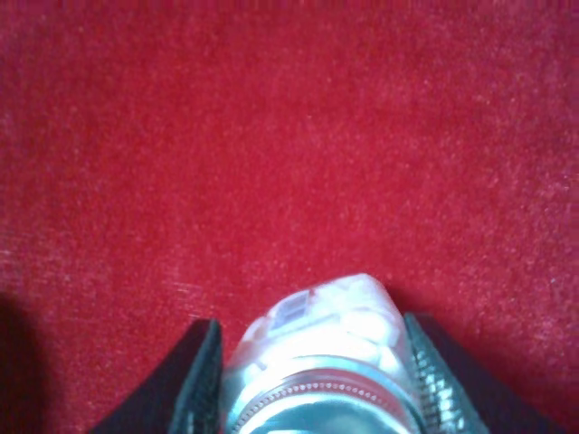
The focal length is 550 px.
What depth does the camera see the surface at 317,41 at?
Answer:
6.9 inches.
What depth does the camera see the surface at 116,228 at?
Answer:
7.0 inches.
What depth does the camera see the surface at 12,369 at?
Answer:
7.0 inches.
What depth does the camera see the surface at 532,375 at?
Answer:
7.0 inches.
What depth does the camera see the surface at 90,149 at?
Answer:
7.0 inches.
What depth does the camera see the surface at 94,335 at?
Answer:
7.0 inches.
